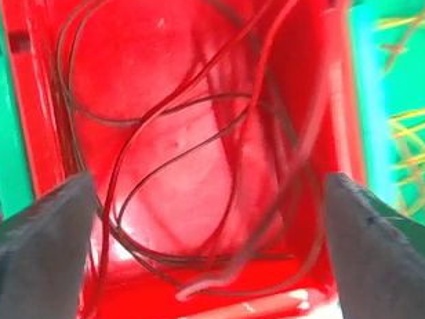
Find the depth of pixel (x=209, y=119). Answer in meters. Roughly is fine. 0.27 m
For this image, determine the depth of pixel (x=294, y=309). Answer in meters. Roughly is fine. 0.26 m
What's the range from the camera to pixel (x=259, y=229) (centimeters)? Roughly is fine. 28 cm
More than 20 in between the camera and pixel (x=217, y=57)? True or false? False
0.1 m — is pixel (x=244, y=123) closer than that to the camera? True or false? False
